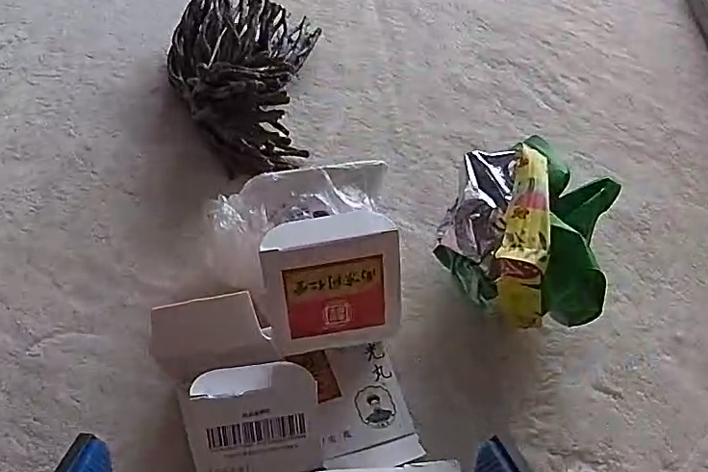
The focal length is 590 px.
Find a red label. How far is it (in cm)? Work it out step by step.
Pixel: (331, 295)
Opposite edges: (287, 306), (384, 290)
Apparent size = √((384 − 287)² + (306 − 290)²) = 98 px
Actual size ≈ 3.4 cm
Distance from the camera = focal length × actual size / apparent size = 590 × 3.4 / 98 = 20.5 cm
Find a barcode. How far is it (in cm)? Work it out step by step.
Pixel: (289, 426)
Opposite edges: (207, 440), (306, 424)
Apparent size = √((306 − 207)² + (440 − 424)²) = 100 px
Actual size ≈ 3.7 cm
Distance from the camera = focal length × actual size / apparent size = 590 × 3.7 / 100 = 21.8 cm
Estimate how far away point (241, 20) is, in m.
0.324
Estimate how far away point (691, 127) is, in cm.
36.6
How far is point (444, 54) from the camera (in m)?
0.385
